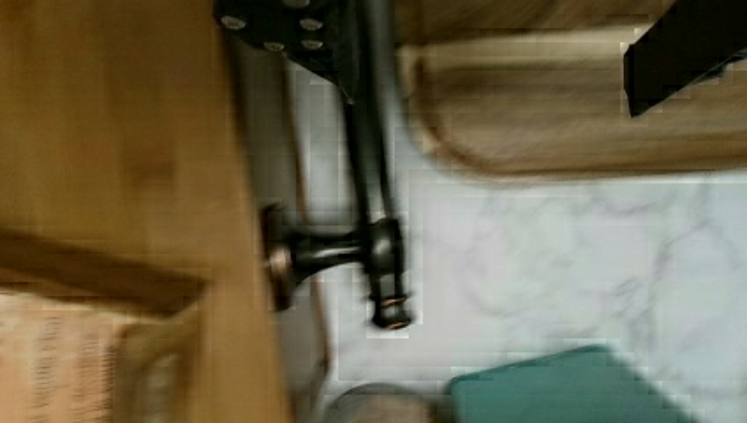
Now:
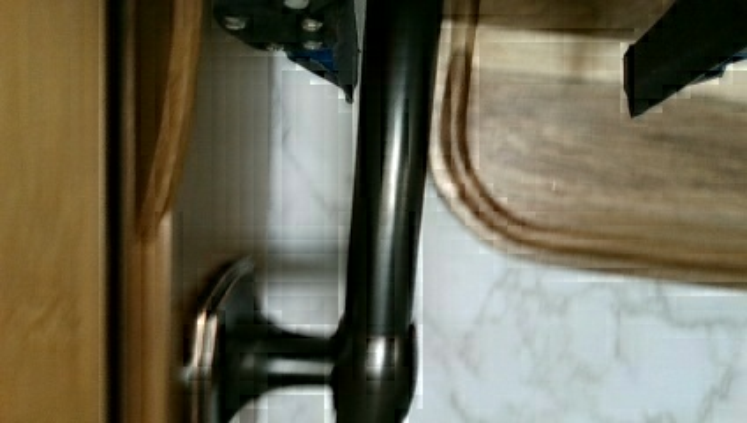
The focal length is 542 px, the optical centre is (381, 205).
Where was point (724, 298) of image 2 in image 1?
[643, 188]
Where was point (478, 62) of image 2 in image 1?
[434, 67]
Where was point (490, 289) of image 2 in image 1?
[480, 216]
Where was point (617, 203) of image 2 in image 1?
[545, 136]
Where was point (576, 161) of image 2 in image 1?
[511, 114]
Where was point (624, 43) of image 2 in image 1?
[522, 35]
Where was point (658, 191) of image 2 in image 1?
[569, 122]
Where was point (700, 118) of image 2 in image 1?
[583, 70]
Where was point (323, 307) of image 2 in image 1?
hidden
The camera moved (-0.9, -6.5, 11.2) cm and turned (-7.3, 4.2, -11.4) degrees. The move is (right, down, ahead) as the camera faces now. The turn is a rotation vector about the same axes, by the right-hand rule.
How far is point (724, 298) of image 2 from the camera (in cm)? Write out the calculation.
Match in image 1: (643, 188)
Lens distortion: small
With the camera's turn undone = (643, 188) rotated by (7.3, -4.2, 11.4) degrees = (602, 168)
Shift in y = 168 - 298 = -130 px
Pixels from centre = 168 - 205 = -37 px
Depth = (focal length * move down - pixels from centre * move ahead) / shift = (542 * (-6.5) - (-37) * 11.2) / (-130) = (-3523 - (-414.4)) / (-130) = -3108.6 / (-130) = 23.9 cm
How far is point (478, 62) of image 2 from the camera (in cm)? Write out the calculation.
Match in image 1: (434, 67)
Lens distortion: small
With the camera's turn undone = (434, 67) rotated by (7.3, -4.2, 11.4) degrees = (430, 2)
Shift in y = 2 - 62 = -60 px
Pixels from centre = 2 - 205 = -203 px
Depth = (focal length * move down - pixels from centre * move ahead) / shift = (542 * (-6.5) - (-203) * 11.2) / (-60) = (-3523 - (-2273.6)) / (-60) = -1249.4 / (-60) = 20.8 cm
